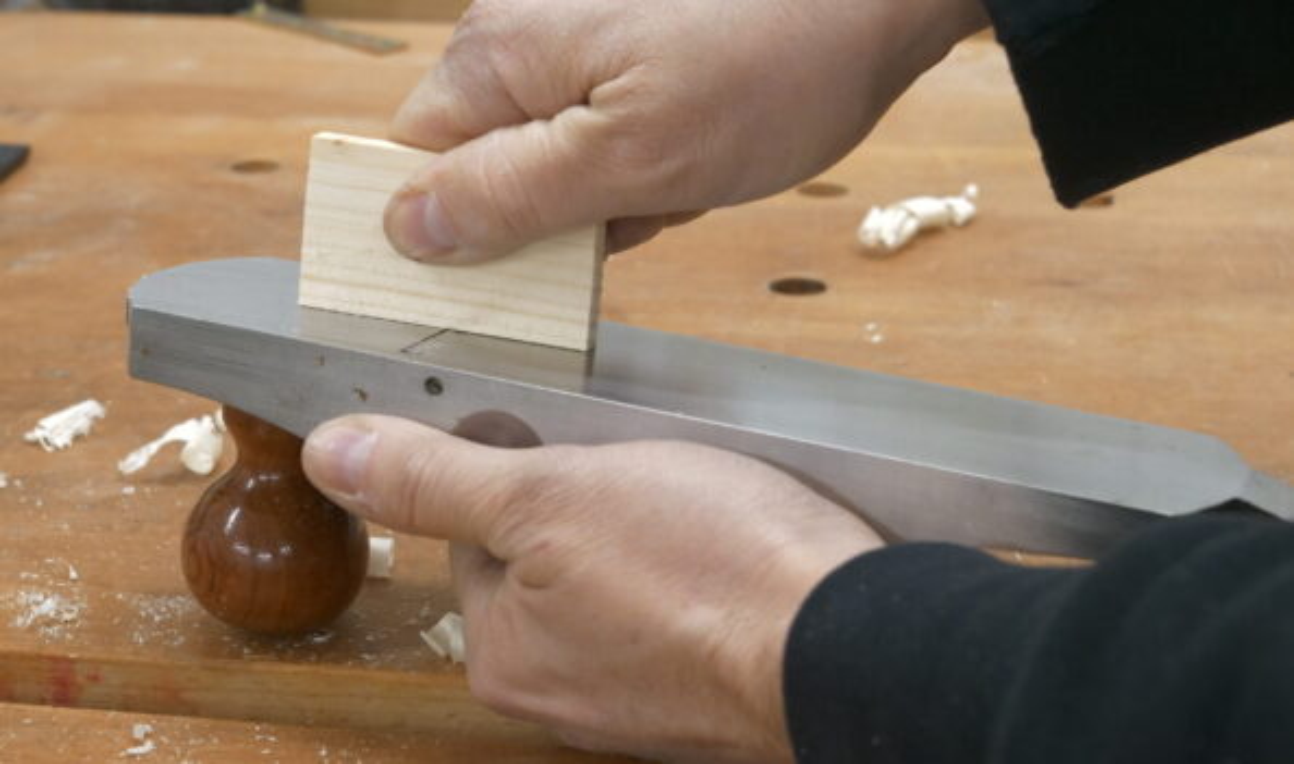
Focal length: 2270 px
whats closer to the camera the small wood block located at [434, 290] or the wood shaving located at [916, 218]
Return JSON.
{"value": "small wood block"}
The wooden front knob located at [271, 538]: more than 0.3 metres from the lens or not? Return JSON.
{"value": true}
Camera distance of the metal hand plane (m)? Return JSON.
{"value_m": 0.569}
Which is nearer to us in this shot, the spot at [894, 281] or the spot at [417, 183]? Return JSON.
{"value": "spot at [417, 183]"}
